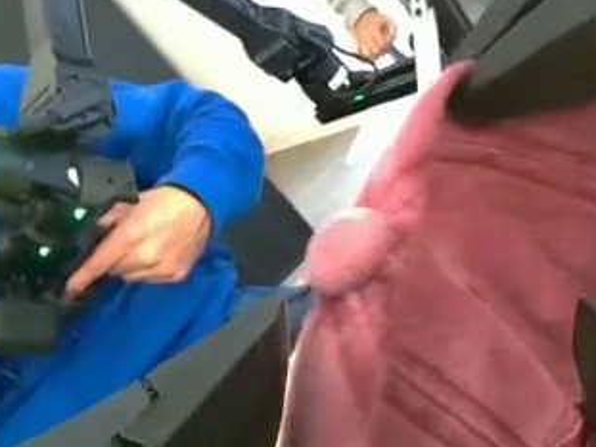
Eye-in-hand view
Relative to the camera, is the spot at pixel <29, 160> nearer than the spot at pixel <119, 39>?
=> Yes
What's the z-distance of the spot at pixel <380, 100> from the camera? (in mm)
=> About 846mm
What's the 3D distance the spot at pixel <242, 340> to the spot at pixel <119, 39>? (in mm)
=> About 2577mm
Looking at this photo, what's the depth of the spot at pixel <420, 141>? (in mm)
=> About 134mm
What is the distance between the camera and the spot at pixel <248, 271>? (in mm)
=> About 2561mm
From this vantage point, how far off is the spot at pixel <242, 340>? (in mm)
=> About 88mm
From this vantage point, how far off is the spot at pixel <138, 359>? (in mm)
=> About 670mm
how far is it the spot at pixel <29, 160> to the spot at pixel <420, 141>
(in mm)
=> About 453mm
